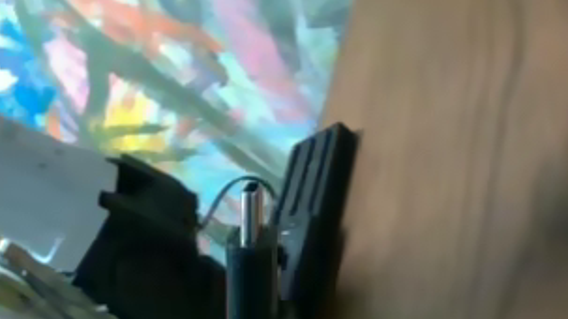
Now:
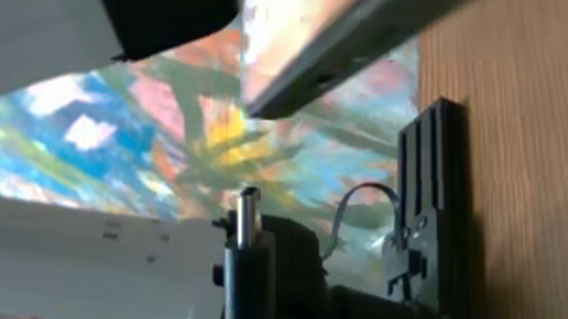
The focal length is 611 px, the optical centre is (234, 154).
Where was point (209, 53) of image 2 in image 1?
[134, 34]
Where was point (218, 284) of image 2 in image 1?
[98, 211]
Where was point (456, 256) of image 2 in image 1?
[317, 261]
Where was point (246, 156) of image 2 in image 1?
[138, 147]
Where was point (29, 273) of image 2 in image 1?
out of view
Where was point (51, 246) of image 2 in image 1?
out of view
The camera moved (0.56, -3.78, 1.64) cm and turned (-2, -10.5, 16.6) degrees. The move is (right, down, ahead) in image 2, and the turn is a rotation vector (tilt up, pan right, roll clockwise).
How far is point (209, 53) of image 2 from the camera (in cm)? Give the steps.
In image 1: (134, 34)
Lens distortion: small
Without the rotation = (134, 34) rotated by (2, 10.5, -16.6) degrees = (212, 32)
Parallax in y = 32 - 53 = -21 px
Pixels from centre = 32 - 154 = -122 px
Depth = (focal length × move down - pixels from centre × move ahead) / parallax = (611 × (-3.78) - (-122) × 1.64) / (-21) = (-2309.58 - (-200.08)) / (-21) = -2109.5 / (-21) = 100.5 cm
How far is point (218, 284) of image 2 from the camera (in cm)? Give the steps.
In image 1: (98, 211)
Lens distortion: small
Without the rotation = (98, 211) rotated by (2, 10.5, -16.6) degrees = (229, 208)
Parallax in y = 208 - 284 = -76 px
Pixels from centre = 208 - 154 = 54 px
Depth = (focal length × move down - pixels from centre × move ahead) / parallax = (611 × (-3.78) - 54 × 1.64) / (-76) = (-2309.58 - 88.56) / (-76) = -2398.14 / (-76) = 31.6 cm
